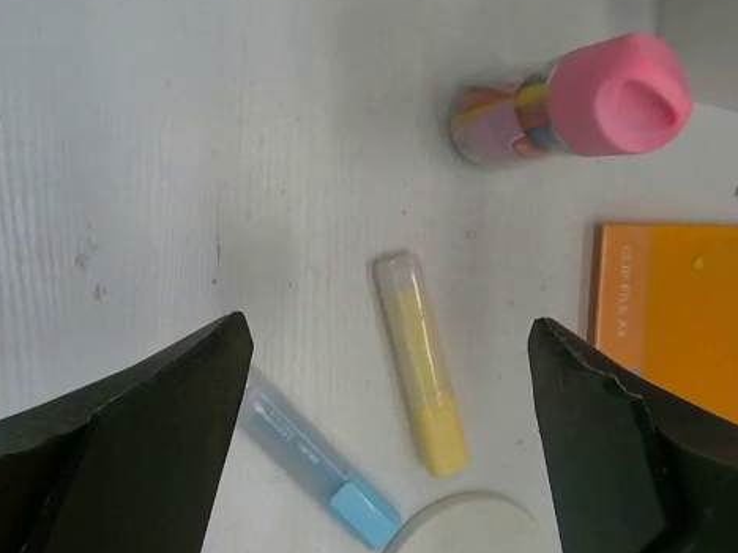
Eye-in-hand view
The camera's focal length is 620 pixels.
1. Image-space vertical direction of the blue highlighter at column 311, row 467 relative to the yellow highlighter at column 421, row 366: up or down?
down
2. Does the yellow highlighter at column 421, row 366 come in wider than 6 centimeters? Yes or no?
no
